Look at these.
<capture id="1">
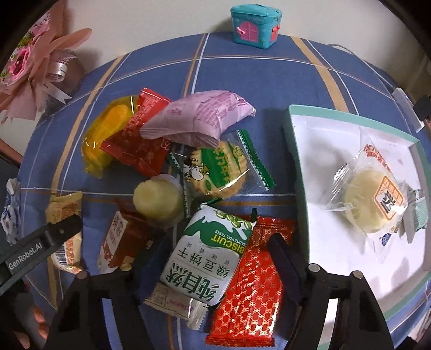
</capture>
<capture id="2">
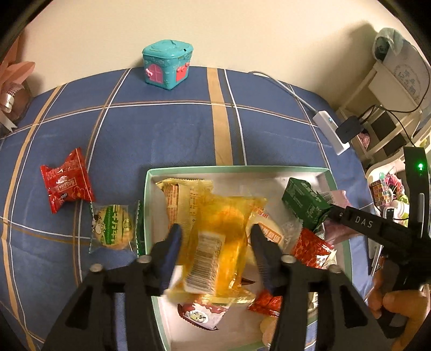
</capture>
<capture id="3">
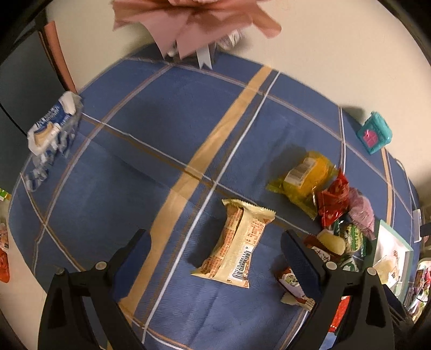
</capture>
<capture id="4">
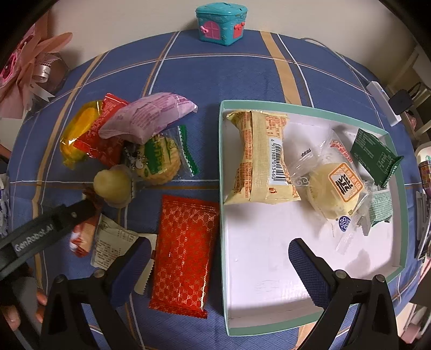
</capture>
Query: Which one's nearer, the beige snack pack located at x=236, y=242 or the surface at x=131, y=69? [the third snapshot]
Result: beige snack pack located at x=236, y=242
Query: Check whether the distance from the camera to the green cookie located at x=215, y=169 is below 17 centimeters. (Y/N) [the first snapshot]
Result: Y
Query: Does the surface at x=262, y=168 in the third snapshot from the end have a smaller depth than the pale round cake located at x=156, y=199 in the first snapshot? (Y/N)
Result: N
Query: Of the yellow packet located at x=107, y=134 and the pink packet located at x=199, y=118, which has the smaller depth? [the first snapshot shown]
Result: pink packet
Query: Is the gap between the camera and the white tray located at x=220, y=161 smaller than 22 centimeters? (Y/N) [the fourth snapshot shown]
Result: Y
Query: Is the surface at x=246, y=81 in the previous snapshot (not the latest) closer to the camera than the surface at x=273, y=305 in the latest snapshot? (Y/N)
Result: N
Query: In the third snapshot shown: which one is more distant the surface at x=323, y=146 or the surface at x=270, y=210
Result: surface at x=323, y=146
